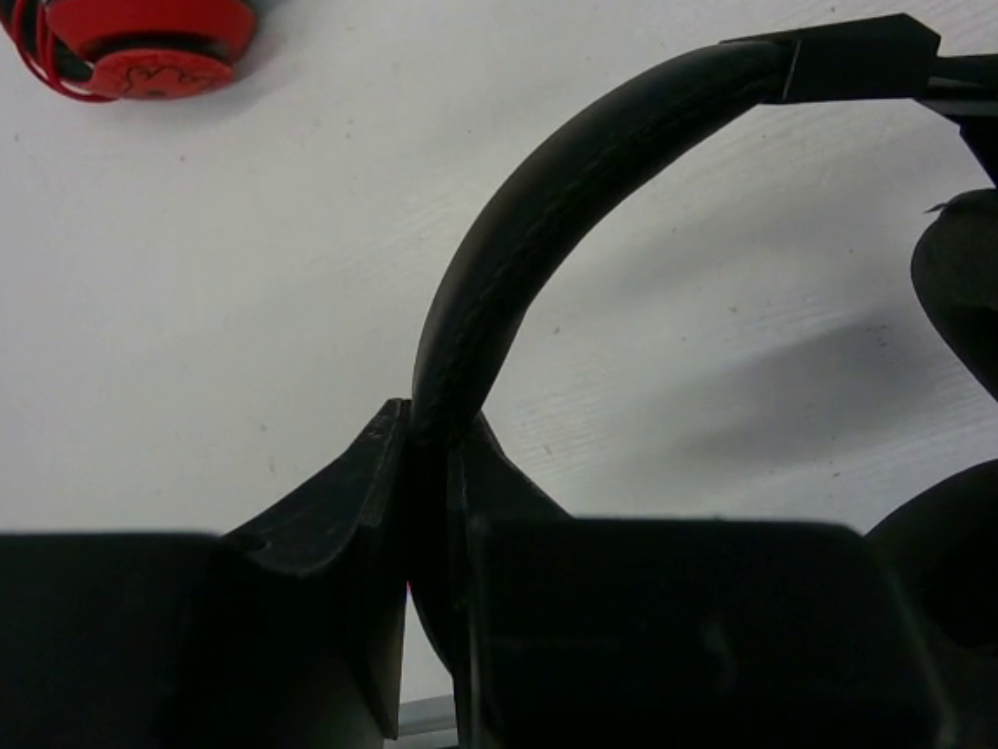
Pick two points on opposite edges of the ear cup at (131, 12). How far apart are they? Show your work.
True size ~ 8.2 cm
Endpoints: (48, 16), (251, 7)
Size in the image = sqrt((251 - 48)**2 + (16 - 7)**2) = 203 px
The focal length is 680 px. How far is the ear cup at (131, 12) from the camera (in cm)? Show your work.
Depth = focal length * true size / size in the image = 680 * 8.2 / 203 = 27.5 cm
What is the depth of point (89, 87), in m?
0.311
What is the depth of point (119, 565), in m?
0.033
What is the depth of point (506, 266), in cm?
11.2
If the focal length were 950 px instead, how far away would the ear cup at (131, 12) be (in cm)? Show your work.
Depth = focal length * true size / size in the image = 950 * 8.2 / 203 = 38.4 cm
